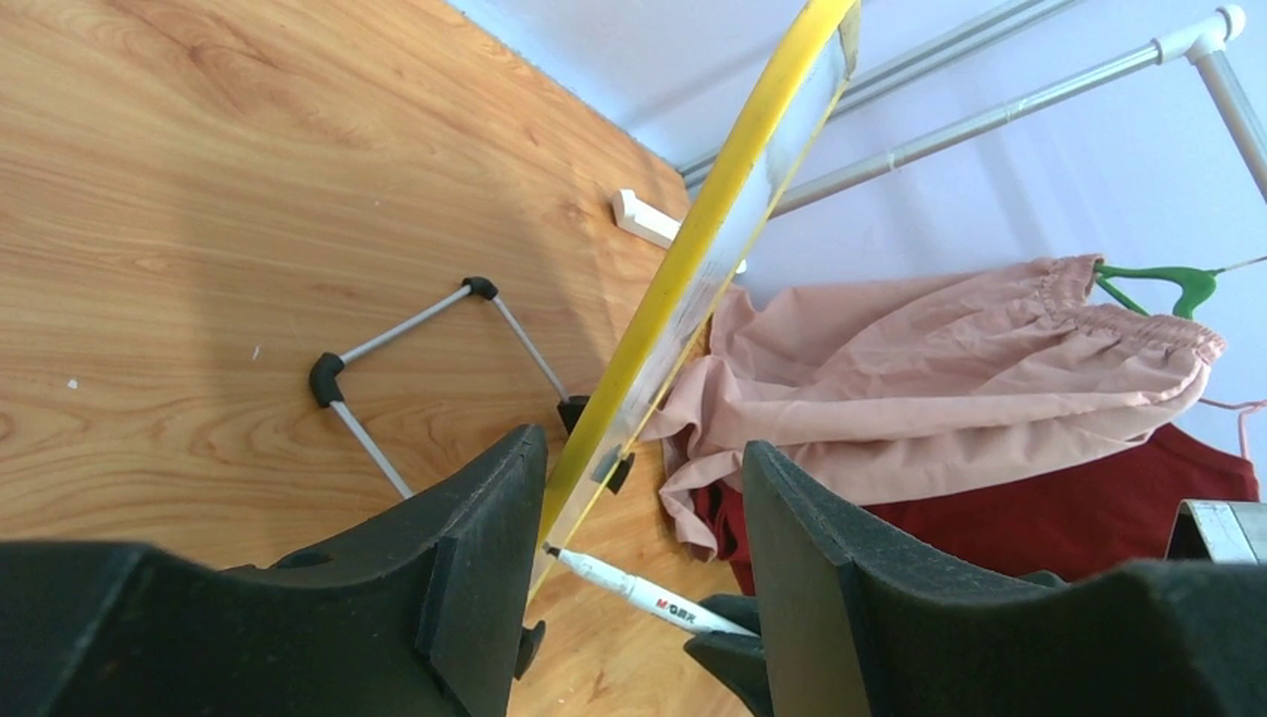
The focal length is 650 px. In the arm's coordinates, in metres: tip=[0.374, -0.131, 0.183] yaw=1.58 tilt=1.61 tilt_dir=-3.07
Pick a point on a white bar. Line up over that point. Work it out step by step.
White bar: at (336, 404)
Spot straight below the gripper: (226, 605)
Offset right in the image ≈ 0.004 m
Offset up in the image ≈ 0.092 m
Image right, in the arm's axes = (cos(yaw), sin(yaw)) = (cos(1.58), sin(1.58)) = (-0.009, 1.000)
Image up, in the arm's axes = (-sin(yaw), cos(yaw)) = (-1.000, -0.009)
Move = offset right × image right + offset up × image up = 0.004 × (-0.009, 1.000) + 0.092 × (-1.000, -0.009) = (-0.092, 0.003) m
Goal = tip + move = (0.374, -0.131) + (-0.092, 0.003) = (0.282, -0.128) m
Length of the move = √((-0.092)² + 0.003²) = 0.092 m
Lined up before the move (within 0.02 m)? 0.092 ≥ 0.02, so no
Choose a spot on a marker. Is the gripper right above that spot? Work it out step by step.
Marker: at (644, 593)
Spot straight below the gripper: (226, 605)
Offset right in the image ≈ 0.084 m
Offset up in the image ≈ 0.010 m
Image right, in the arm's axes = (cos(yaw), sin(yaw)) = (cos(1.58), sin(1.58)) = (-0.009, 1.000)
Image up, in the arm's axes = (-sin(yaw), cos(yaw)) = (-1.000, -0.009)
Move = offset right × image right + offset up × image up = 0.084 × (-0.009, 1.000) + 0.010 × (-1.000, -0.009) = (-0.011, 0.084) m
Goal = tip + move = (0.374, -0.131) + (-0.011, 0.084) = (0.363, -0.047) m
Length of the move = √((-0.011)² + 0.084²) = 0.085 m
Lined up (within 0.02 m)? 0.085 ≥ 0.02, so no
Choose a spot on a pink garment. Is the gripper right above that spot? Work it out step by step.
Pink garment: at (939, 411)
Spot straight below the gripper: (226, 605)
Offset right in the image ≈ 0.327 m
Offset up in the image ≈ 0.223 m
Image right, in the arm's axes = (cos(yaw), sin(yaw)) = (cos(1.58), sin(1.58)) = (-0.009, 1.000)
Image up, in the arm's axes = (-sin(yaw), cos(yaw)) = (-1.000, -0.009)
Move = offset right × image right + offset up × image up = 0.327 × (-0.009, 1.000) + 0.223 × (-1.000, -0.009) = (-0.226, 0.325) m
Goal = tip + move = (0.374, -0.131) + (-0.226, 0.325) = (0.148, 0.194) m
Length of the move = √((-0.226)² + 0.325²) = 0.396 m
Lined up (within 0.02 m)? 0.396 ≥ 0.02, so no
